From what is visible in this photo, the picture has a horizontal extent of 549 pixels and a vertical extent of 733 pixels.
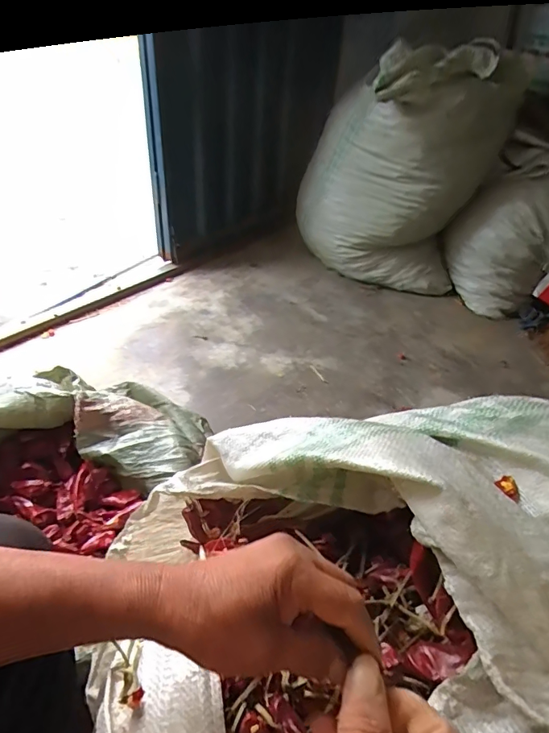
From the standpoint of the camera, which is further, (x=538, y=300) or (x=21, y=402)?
(x=538, y=300)

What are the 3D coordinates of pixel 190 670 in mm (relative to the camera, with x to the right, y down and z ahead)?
(-61, 219, 327)

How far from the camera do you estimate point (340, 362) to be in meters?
1.352

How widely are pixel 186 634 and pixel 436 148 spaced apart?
4.888ft

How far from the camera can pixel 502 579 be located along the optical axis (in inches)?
11.78

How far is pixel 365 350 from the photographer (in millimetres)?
1376

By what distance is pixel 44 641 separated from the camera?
0.265 meters

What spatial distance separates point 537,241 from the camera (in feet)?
4.847

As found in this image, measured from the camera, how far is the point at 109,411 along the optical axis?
792 millimetres

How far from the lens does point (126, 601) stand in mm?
258

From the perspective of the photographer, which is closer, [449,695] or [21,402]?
[449,695]

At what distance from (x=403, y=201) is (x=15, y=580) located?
148.7cm

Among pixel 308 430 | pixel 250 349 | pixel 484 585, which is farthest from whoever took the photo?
pixel 250 349

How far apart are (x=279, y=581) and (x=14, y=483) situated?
67.7 centimetres

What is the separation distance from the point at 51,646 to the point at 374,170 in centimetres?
155.5

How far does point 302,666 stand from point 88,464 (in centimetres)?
62.0

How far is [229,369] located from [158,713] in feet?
3.233

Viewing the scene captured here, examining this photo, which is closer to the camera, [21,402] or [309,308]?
[21,402]

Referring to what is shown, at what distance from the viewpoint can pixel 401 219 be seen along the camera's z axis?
1.500 meters

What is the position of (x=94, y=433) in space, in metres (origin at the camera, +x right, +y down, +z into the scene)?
(-0.310, 0.116, 0.780)

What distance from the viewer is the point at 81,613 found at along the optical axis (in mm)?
261

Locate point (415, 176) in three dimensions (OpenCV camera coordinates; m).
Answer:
(0.449, -0.605, 1.439)

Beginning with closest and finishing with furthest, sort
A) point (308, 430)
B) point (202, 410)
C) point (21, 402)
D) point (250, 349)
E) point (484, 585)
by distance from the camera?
point (484, 585) < point (308, 430) < point (21, 402) < point (202, 410) < point (250, 349)
